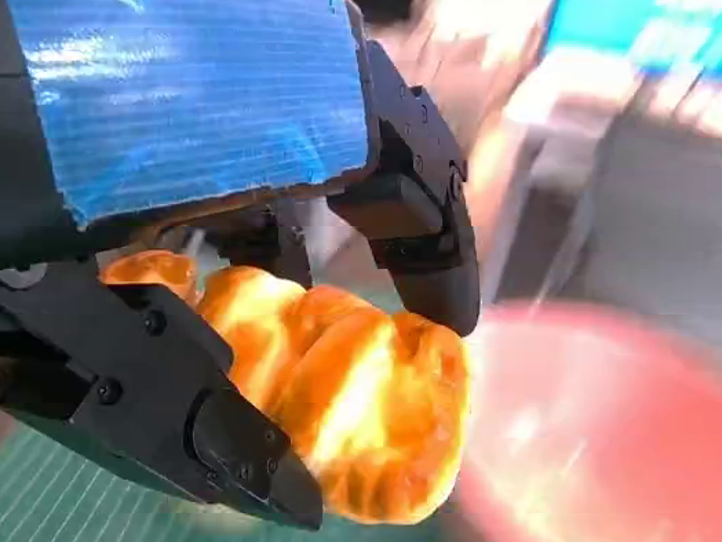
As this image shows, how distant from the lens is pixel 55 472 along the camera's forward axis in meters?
0.290

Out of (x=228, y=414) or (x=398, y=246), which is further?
(x=398, y=246)

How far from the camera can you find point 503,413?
323 millimetres

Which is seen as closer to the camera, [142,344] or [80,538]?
[142,344]

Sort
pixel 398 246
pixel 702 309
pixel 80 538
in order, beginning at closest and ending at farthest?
pixel 398 246, pixel 80 538, pixel 702 309

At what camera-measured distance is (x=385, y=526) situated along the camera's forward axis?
29.1 cm

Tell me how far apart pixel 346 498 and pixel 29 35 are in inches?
3.94

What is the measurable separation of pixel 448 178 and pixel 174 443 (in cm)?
8.1

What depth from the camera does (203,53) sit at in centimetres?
6.2

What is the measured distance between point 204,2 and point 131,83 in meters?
0.014

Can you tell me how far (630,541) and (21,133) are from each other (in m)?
0.346

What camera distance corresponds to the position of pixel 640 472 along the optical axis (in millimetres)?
320

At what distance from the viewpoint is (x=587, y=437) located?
33.9 centimetres

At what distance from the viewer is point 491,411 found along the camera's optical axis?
0.316 metres

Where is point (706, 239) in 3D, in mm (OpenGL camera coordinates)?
(597, 55, -917)

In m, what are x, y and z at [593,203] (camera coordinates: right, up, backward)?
(0.440, 0.128, -1.014)

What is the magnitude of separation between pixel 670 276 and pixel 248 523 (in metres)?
0.938

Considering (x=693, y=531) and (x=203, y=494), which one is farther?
(x=693, y=531)

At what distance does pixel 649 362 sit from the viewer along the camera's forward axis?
33.9 cm

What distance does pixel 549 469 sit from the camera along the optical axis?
0.327 metres

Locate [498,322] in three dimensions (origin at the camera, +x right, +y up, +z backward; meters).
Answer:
(0.080, -0.030, -0.312)

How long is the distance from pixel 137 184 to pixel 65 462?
29.7 centimetres

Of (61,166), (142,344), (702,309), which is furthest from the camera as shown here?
(702,309)
